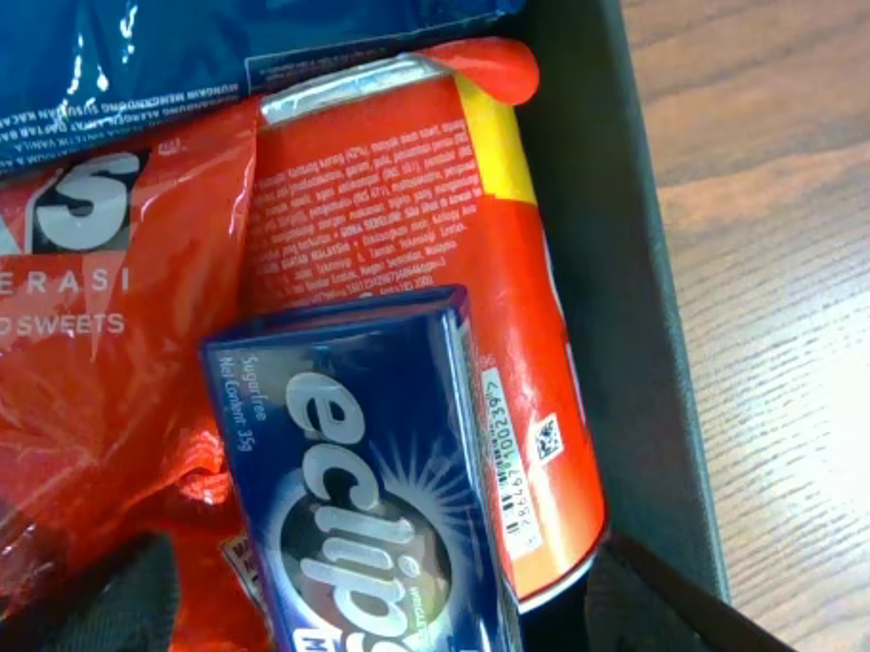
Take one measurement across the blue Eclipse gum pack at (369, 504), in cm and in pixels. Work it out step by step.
Real size ≈ 3.4 cm
Edges: (248, 524), (480, 487)
Size in the image = sqrt((480 - 248)^2 + (524 - 487)^2) = 235 px
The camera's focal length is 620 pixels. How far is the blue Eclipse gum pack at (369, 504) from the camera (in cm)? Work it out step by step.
Depth = focal length * real size / size in the image = 620 * 3.4 / 235 = 9.0 cm
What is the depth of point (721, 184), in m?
0.201
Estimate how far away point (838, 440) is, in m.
0.233
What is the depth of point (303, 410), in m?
0.084
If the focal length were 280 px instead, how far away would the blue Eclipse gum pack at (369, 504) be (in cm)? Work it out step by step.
Depth = focal length * real size / size in the image = 280 * 3.4 / 235 = 4.1 cm
